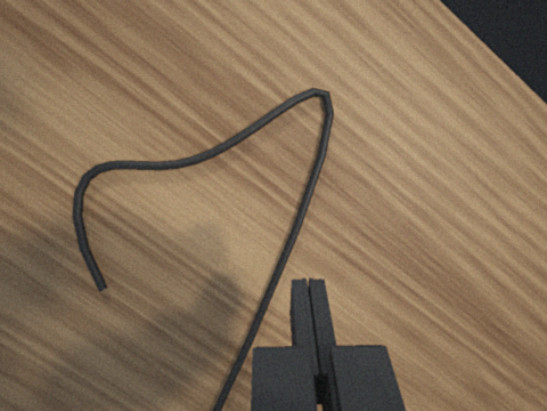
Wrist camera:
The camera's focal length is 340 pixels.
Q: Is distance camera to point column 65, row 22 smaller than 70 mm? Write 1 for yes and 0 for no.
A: 0
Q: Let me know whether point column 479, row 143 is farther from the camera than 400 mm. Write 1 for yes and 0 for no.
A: 0
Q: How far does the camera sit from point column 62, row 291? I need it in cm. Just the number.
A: 15.7
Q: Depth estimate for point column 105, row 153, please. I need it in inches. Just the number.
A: 6.0
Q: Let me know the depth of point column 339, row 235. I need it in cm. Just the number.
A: 16.6
